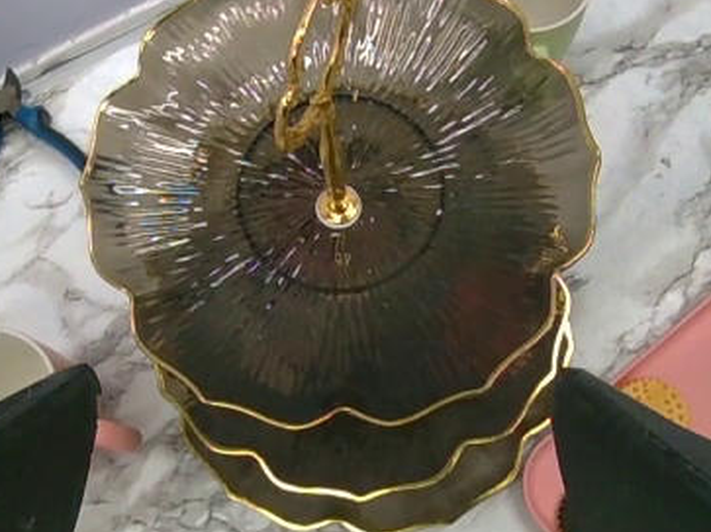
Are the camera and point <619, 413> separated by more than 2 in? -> yes
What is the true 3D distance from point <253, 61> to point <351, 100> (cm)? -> ~3.8 cm
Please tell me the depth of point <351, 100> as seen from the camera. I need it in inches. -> ~11.3 in
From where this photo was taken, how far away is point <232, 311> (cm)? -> ~25.9 cm
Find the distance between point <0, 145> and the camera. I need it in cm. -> ~55.4 cm
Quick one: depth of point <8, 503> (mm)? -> ~111 mm
